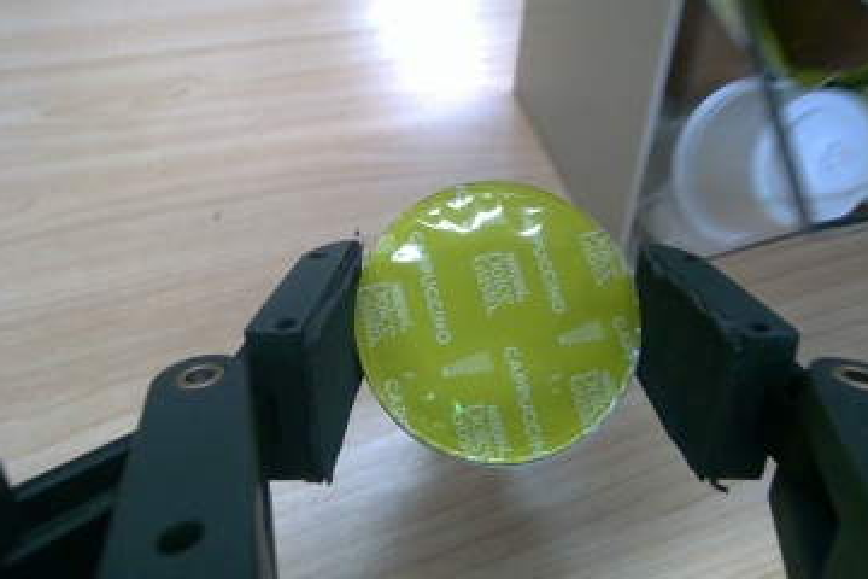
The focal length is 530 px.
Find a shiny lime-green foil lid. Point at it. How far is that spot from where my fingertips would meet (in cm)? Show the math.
Where the fingertips would meet: at (512, 299), depth ≈ 11.2 cm
Shiny lime-green foil lid: at (497, 326), depth ≈ 8.5 cm
Forward = object depth - fingertip depth = 8.5 - 11.2 = -2.7 cm
Right of the fingertips ≈ -0.5 cm
Down from the fingertips ≈ 0.4 cm
Total distance = sqrt(forward^2 + right^2 + down^2) = sqrt((-2.7)^2 + (-0.5)^2 + 0.4^2) = 2.8 cm
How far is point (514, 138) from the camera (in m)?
0.249
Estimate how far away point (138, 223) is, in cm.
21.2
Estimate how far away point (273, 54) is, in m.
0.281
